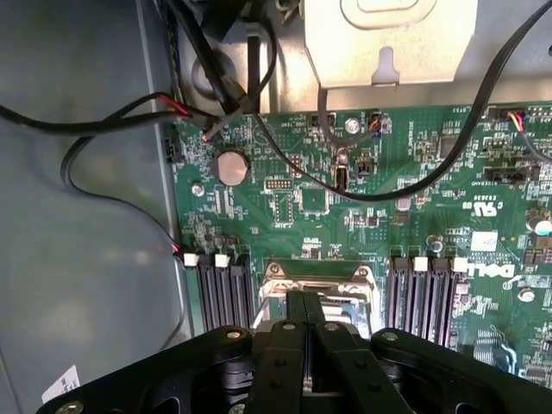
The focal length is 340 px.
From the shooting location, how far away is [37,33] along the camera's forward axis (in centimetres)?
12.1

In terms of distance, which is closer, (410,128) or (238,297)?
(410,128)

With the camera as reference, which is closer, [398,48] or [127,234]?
[398,48]

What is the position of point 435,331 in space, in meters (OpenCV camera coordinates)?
(0.101, 0.076, 0.212)

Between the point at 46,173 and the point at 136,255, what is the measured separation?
72 mm

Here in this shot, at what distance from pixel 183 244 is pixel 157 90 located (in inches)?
3.85

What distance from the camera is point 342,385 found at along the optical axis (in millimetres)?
81

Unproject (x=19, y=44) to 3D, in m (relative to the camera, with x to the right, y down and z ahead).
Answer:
(-0.087, -0.057, 0.114)

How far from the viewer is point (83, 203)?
14.3 centimetres

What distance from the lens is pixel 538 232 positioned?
17.8 cm

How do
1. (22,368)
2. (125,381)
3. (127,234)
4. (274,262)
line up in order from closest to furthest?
(125,381), (22,368), (127,234), (274,262)

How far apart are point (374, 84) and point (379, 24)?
16mm

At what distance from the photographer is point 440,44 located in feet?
0.319

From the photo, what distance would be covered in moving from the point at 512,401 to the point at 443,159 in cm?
13.8

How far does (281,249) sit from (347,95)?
0.101 metres

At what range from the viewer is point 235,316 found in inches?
9.25

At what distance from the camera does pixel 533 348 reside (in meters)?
0.206

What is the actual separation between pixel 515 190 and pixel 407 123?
6.9cm

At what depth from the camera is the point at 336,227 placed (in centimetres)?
20.6

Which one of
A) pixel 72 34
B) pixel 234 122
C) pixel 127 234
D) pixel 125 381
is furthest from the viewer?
pixel 234 122

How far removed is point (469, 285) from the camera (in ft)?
0.659

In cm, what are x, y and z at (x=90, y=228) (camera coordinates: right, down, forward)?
(-8.1, 0.8, 14.8)

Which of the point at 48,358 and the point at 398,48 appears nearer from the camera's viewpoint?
the point at 398,48
